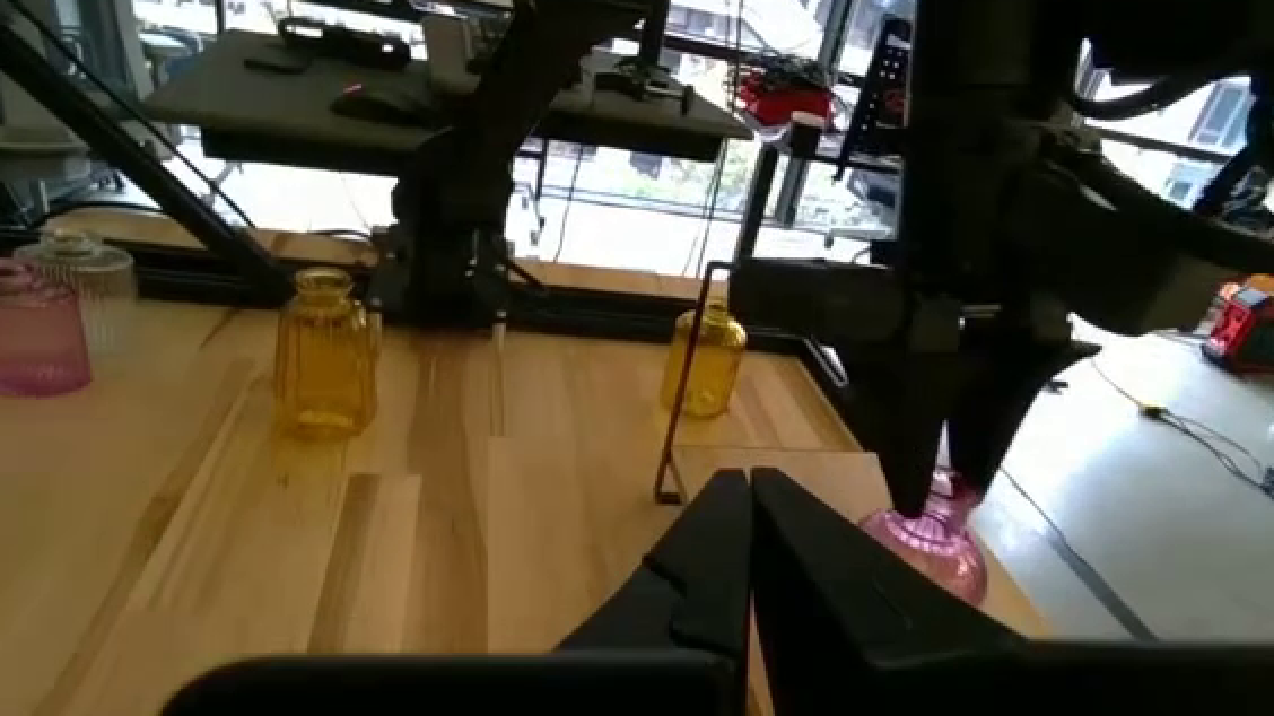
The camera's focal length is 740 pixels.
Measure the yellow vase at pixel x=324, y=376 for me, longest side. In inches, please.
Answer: 4.5in
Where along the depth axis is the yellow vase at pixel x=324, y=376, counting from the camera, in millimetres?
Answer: 488mm
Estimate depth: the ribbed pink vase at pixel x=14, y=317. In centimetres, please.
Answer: 45.6cm
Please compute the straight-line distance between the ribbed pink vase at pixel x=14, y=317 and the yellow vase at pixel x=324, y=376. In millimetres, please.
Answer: 187mm
